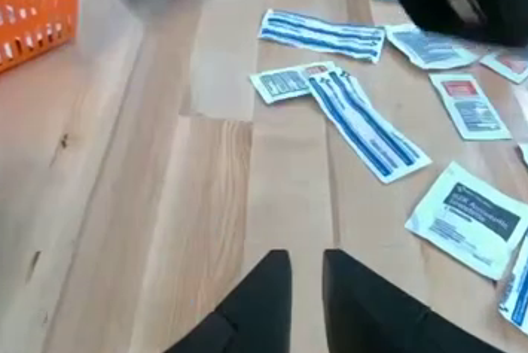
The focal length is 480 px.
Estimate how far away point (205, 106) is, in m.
0.29
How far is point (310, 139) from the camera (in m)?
0.28
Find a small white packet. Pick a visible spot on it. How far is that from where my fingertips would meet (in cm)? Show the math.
Where the fingertips would meet: pixel (309, 275), depth ≈ 11.0 cm
Small white packet: pixel (472, 221), depth ≈ 25.4 cm
Forward = object depth − fingertip depth = 25.4 − 11.0 = 14.4 cm
Right of the fingertips ≈ 9.9 cm
Down from the fingertips ≈ -0.3 cm
Total distance = √(forward² + right² + down²) = √(14.4² + 9.9² + (-0.3)²) = 17.5 cm
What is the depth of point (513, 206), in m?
0.26
